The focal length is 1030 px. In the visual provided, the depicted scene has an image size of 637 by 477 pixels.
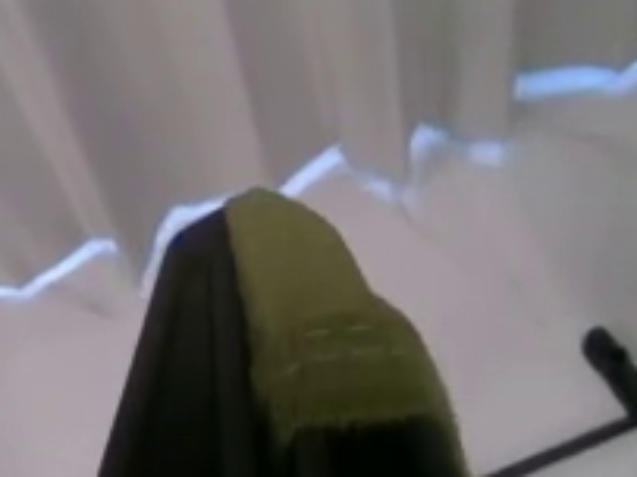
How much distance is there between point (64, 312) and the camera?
58.99 inches

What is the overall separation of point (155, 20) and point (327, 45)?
260mm

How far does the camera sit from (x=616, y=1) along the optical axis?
1543 mm

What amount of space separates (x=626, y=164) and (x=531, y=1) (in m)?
0.280

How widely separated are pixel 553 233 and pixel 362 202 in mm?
277

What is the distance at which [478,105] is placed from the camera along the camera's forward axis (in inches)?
61.24

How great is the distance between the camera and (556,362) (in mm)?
1375

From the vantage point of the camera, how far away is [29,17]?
1158 mm

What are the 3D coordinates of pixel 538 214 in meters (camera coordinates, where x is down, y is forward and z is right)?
(-0.033, 1.531, 0.308)

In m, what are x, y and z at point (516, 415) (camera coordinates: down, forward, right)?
(0.225, 1.335, 0.244)

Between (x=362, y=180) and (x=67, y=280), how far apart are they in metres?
0.481

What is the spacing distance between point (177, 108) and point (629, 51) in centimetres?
70.1

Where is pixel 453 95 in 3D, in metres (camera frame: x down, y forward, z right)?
(-0.210, 1.553, 0.192)

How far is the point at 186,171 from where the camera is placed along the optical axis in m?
1.507

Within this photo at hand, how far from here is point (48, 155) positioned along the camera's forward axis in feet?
4.462

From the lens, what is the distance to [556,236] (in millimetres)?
1502

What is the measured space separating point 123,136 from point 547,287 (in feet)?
2.011

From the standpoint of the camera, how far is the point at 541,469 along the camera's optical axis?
1.279m
